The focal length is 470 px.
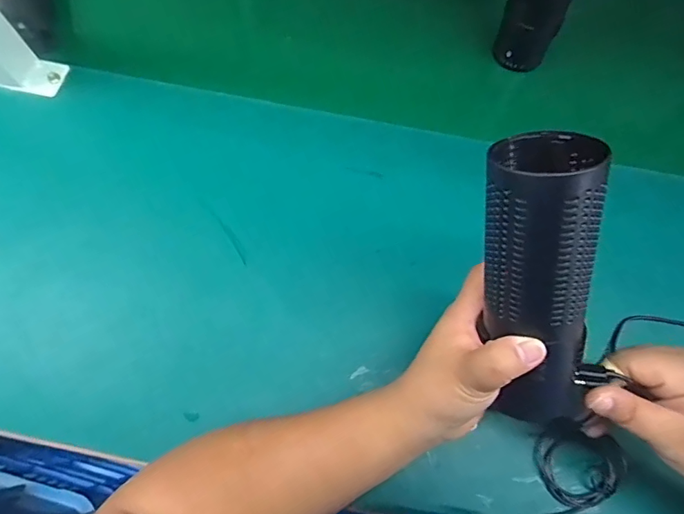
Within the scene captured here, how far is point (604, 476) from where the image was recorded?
0.36 m

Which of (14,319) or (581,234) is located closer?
(581,234)

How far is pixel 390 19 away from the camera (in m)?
0.65

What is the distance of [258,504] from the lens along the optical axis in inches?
11.69

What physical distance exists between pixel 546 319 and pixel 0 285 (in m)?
0.44

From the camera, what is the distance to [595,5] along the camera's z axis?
1.860ft

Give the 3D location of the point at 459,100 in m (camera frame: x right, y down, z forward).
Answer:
(0.156, -0.208, 0.628)

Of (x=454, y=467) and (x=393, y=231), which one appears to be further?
(x=393, y=231)

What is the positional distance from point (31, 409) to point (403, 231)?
34.0 centimetres

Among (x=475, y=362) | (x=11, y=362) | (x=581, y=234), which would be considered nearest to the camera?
(x=581, y=234)

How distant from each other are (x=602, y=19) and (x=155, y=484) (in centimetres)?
66.8

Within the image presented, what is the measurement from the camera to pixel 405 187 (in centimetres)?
43.7

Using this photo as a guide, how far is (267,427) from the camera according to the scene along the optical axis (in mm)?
325

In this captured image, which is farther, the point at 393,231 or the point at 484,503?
the point at 393,231

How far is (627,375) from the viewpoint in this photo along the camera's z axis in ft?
0.93

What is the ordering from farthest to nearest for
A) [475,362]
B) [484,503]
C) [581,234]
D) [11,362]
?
[11,362] → [484,503] → [475,362] → [581,234]

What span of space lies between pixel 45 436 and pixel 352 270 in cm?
27.7

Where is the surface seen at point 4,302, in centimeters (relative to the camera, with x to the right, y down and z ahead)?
(-29.4, 4.0, 41.6)

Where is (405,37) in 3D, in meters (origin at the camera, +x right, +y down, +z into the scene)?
(0.087, -0.301, 0.647)

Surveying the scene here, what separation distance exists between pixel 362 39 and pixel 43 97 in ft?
1.37

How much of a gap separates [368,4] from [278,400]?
550 mm

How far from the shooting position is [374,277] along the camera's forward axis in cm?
42.1

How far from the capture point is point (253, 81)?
0.66 meters
